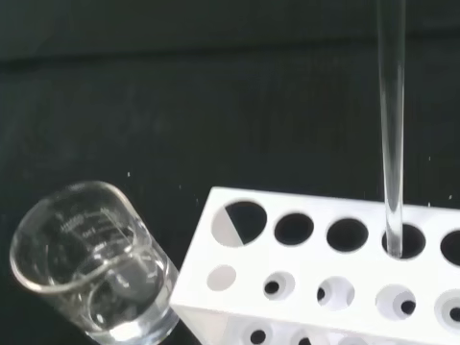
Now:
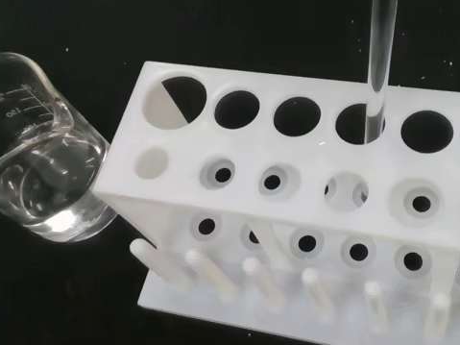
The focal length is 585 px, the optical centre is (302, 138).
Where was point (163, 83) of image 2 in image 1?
[227, 207]
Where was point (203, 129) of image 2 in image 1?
[265, 246]
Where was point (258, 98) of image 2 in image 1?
[312, 219]
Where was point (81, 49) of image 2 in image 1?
[141, 173]
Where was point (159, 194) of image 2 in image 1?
[228, 305]
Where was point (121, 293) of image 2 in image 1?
out of view
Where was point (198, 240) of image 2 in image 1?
out of view
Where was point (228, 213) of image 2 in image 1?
[286, 323]
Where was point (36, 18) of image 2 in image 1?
[100, 147]
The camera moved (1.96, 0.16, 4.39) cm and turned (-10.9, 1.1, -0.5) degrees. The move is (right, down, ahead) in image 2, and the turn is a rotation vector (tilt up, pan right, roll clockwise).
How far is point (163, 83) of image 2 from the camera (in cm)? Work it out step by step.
In image 1: (227, 207)
Lens distortion: small
Corrected for the turn = (227, 207) rotated by (10.9, -1.1, 0.5) degrees = (216, 95)
Parallax in x = 216 − 163 = 53 px
Pixels from centre = 216 − 302 = -86 px
Depth = (focal length × move right − pixels from centre × move ahead) / parallax = (585 × 1.96 − (-86) × 4.39) / 53 = (1146.6 − (-377.54)) / 53 = 1524.14 / 53 = 28.8 cm
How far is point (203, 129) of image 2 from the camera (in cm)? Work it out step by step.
In image 1: (265, 246)
Lens distortion: small
Corrected for the turn = (265, 246) rotated by (10.9, -1.1, 0.5) degrees = (254, 133)
Parallax in x = 254 − 203 = 51 px
Pixels from centre = 254 − 302 = -48 px
Depth = (focal length × move right − pixels from centre × move ahead) / parallax = (585 × 1.96 − (-48) × 4.39) / 51 = (1146.6 − (-210.72)) / 51 = 1357.32 / 51 = 26.6 cm
